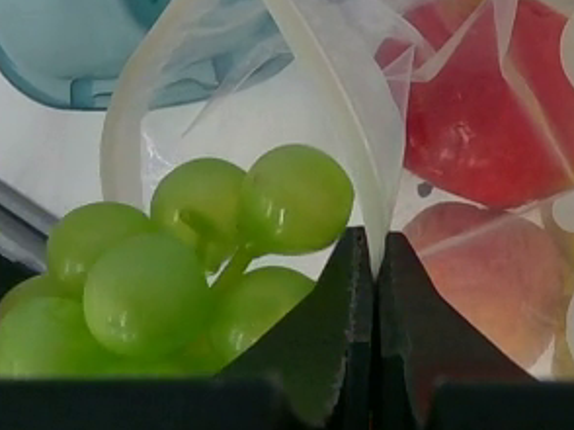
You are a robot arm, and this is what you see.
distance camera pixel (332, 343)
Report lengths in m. approx. 0.091 m
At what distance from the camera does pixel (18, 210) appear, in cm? approx. 60.6 cm
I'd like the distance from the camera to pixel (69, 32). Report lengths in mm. approx. 460 mm
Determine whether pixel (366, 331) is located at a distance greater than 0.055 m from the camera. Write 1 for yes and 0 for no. 1
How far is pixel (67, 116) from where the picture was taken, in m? approx. 0.549 m
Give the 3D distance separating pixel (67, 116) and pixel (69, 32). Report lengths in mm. approx. 99 mm
